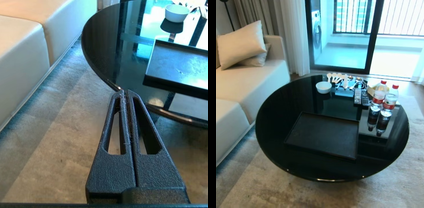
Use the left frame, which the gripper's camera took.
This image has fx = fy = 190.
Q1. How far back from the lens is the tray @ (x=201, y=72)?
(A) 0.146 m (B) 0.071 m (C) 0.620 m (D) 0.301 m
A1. C

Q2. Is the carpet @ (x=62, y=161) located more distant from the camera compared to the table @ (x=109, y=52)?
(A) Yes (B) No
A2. A

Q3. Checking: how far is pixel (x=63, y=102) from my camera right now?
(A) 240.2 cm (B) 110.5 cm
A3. B

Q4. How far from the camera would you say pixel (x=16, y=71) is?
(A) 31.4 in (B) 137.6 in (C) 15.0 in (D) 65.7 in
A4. A

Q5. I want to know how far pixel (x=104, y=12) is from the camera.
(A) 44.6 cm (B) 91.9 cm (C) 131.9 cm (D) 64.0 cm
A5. B

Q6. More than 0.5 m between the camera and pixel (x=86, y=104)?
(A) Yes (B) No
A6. A

